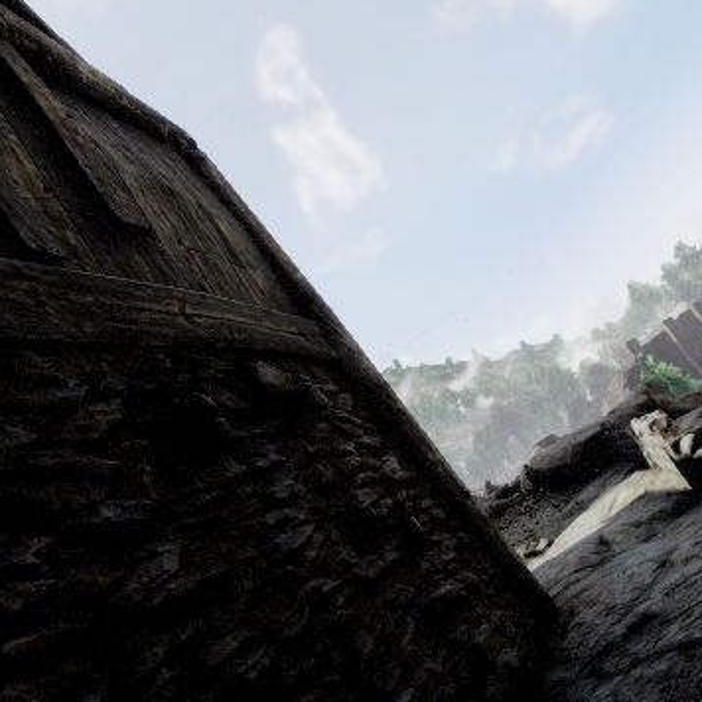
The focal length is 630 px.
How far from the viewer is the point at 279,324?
455 cm

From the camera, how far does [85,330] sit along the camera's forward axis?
2748mm

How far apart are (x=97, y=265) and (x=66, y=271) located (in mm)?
321

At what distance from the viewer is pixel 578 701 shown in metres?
3.32

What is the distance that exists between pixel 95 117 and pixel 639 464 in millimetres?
8462

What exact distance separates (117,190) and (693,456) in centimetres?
506

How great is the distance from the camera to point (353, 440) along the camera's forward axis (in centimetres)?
431

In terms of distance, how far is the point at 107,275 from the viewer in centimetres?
323

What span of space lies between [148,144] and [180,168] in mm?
301

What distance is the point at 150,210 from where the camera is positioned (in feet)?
13.7

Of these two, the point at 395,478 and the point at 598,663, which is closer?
the point at 598,663

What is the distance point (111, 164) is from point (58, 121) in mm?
417

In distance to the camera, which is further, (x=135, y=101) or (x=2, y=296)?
(x=135, y=101)

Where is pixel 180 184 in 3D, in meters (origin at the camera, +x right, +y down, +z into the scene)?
(-1.28, -1.29, 4.93)

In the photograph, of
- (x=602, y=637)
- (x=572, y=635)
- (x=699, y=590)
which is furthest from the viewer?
(x=572, y=635)

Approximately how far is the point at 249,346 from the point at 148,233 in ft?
2.81

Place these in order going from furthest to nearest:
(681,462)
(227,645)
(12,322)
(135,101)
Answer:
(681,462) > (135,101) > (12,322) > (227,645)

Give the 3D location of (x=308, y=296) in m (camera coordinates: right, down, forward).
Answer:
(-0.33, -0.48, 5.39)

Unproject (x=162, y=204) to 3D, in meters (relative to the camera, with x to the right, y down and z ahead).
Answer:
(-1.24, -1.01, 4.36)

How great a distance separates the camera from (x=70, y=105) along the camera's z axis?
4.42 metres

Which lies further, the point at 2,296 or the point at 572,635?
the point at 572,635

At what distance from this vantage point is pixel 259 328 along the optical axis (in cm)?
421

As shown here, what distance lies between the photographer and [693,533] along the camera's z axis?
14.7 feet
